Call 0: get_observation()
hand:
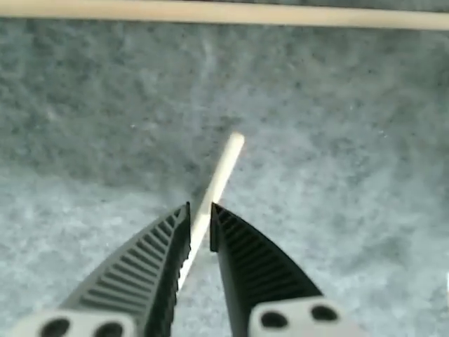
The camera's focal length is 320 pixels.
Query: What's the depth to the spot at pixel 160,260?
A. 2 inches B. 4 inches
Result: B
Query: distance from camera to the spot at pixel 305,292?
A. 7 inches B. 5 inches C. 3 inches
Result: C
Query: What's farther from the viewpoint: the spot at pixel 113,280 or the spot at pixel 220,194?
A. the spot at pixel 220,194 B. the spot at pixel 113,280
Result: A
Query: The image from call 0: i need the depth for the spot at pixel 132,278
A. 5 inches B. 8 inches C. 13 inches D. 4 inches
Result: D
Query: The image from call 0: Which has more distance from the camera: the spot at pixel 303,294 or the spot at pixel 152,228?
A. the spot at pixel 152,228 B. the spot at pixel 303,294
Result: A
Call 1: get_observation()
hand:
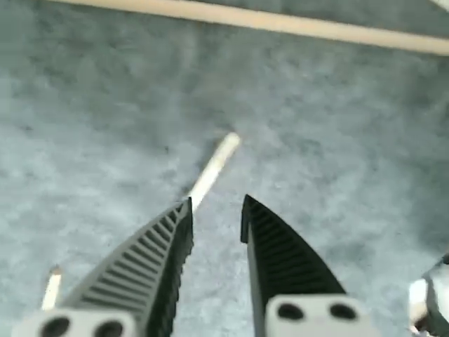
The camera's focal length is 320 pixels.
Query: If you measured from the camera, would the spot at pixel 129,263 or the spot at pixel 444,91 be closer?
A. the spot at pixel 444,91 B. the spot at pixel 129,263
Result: B
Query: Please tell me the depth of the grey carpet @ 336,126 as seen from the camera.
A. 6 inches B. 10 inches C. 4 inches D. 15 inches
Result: A
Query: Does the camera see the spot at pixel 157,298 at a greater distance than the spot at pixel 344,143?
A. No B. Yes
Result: A
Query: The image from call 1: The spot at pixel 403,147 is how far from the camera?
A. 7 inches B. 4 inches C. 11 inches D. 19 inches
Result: A
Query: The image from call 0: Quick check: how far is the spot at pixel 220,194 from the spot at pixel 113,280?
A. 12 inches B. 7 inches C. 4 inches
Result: C
